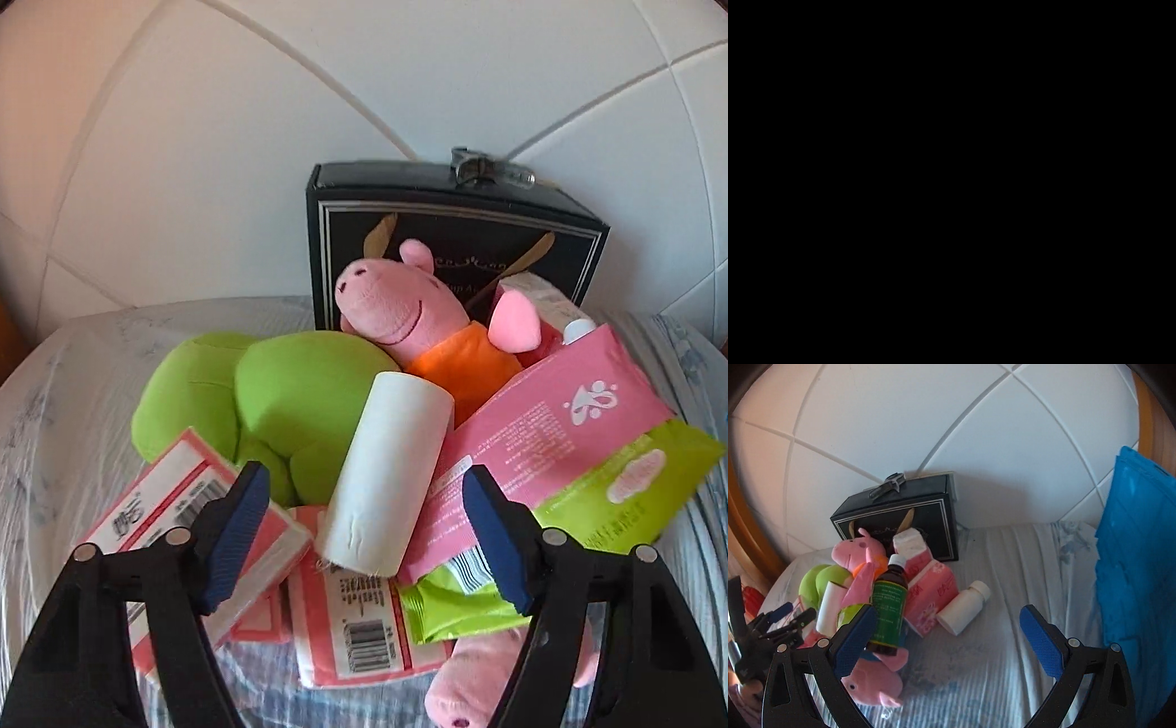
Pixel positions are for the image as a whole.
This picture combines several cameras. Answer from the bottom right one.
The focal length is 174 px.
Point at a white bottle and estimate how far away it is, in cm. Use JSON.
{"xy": [966, 608], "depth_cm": 27.7}
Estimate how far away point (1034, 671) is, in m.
0.205
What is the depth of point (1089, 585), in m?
0.283
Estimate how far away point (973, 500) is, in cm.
42.5
